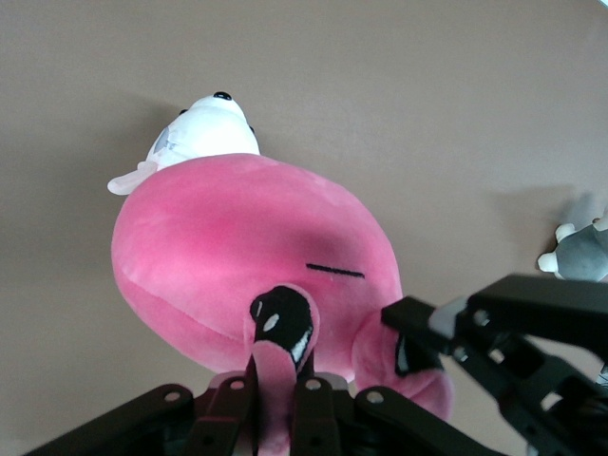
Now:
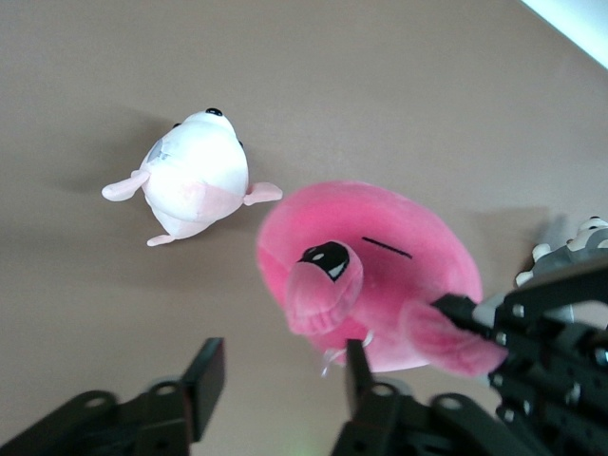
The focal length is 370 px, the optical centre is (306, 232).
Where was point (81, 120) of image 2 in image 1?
[82, 109]
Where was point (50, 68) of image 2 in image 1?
[47, 54]
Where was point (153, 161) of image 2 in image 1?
[160, 152]
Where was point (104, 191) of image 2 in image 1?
[109, 185]
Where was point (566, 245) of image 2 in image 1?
[592, 224]
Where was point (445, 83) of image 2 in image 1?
[464, 55]
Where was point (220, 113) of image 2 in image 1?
[229, 97]
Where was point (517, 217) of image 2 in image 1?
[539, 196]
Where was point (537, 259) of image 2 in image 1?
[560, 240]
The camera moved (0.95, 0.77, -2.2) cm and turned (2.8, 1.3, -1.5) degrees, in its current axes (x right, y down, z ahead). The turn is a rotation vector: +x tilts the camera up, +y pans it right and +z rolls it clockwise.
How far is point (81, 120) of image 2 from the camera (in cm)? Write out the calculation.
In image 1: (82, 109)
Lens distortion: small
Corrected for the turn = (82, 109) rotated by (-2.8, -1.3, 1.5) degrees = (77, 121)
Parallax in x = 77 - 81 = -4 px, too small to triangulate
Depth by eye ≈ 42.5 cm
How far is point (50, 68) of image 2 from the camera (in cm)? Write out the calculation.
In image 1: (47, 54)
Lens distortion: small
Corrected for the turn = (47, 54) rotated by (-2.8, -1.3, 1.5) degrees = (45, 66)
Parallax in x = 45 - 50 = -5 px, too small to triangulate
Depth by eye ≈ 40.4 cm
